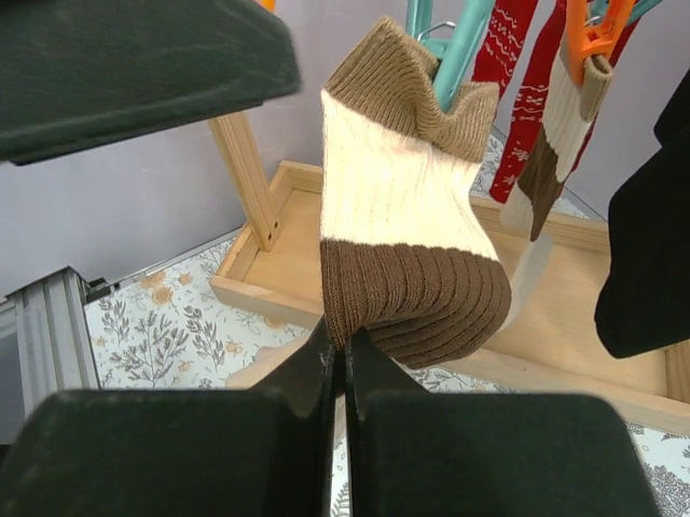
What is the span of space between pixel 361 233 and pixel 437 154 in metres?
0.05

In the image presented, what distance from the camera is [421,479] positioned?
0.098ft

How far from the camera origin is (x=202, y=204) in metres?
0.65

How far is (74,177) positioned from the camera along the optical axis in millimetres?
531

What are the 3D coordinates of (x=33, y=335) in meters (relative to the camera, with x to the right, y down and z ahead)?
(-0.433, 0.100, 0.582)

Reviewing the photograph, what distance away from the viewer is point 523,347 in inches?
20.22

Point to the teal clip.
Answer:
(458, 43)

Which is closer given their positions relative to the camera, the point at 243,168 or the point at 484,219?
the point at 243,168

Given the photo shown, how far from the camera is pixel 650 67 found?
19.69 inches

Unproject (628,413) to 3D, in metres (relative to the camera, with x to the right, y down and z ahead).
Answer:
(0.302, 0.160, 0.447)

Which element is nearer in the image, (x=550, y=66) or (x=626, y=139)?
(x=550, y=66)

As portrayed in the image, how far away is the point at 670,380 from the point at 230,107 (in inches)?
22.75

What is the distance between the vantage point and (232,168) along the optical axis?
481 millimetres

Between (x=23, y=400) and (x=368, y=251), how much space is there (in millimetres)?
614

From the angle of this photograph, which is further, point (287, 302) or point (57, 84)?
point (287, 302)

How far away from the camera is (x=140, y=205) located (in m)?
0.60

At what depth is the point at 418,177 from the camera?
0.14m

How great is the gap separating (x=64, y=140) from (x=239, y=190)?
0.46 meters
